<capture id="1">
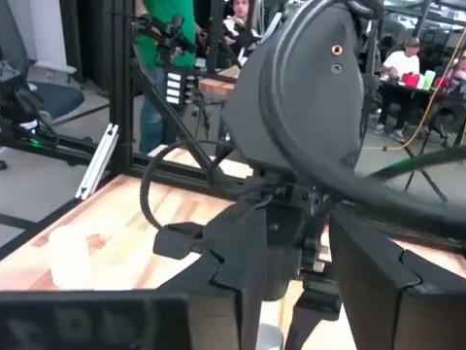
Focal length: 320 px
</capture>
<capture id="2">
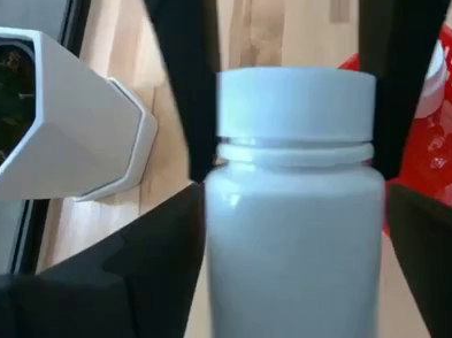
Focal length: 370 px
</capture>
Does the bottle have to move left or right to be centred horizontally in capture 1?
right
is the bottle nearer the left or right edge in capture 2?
right
